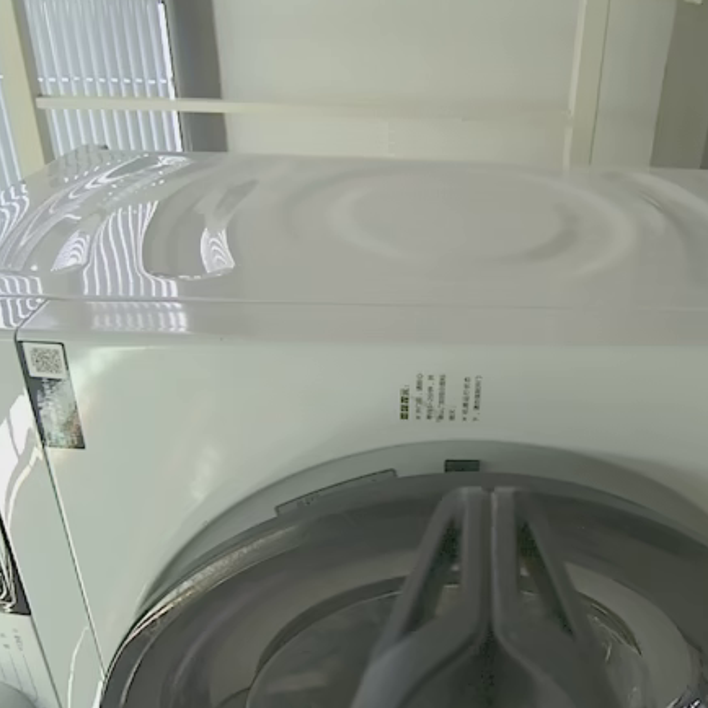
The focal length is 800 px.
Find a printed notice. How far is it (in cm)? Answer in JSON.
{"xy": [442, 397], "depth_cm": 43.8}
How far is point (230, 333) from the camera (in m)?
0.42
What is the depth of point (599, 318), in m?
0.45
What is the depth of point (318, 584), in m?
0.46
